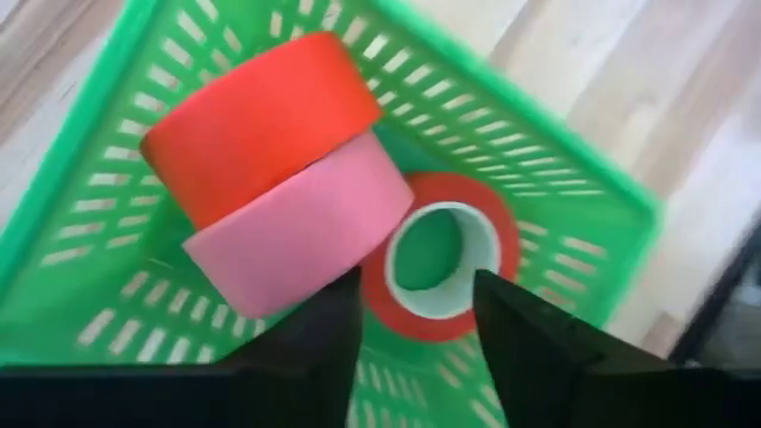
(1) To put a marker next to the red tape roll at (440, 257) on the side farthest from the pink roll at (297, 220), should it go on the left or right of the red tape roll at (440, 257) in the photo?
Solution: right
(2) Stretching a string straight from the camera to each, which of the pink roll at (297, 220) or the red tape roll at (440, 257) needs less string?
Solution: the pink roll
(3) Does nudging the pink roll at (297, 220) on its right side, as the camera sees it, move it closer or farther, relative to the red tape roll at (440, 257)?
Solution: farther
(4) If the pink roll at (297, 220) were picked up and set down right beside the red tape roll at (440, 257), would it have moved mostly away from the camera or toward the camera?
Solution: away from the camera
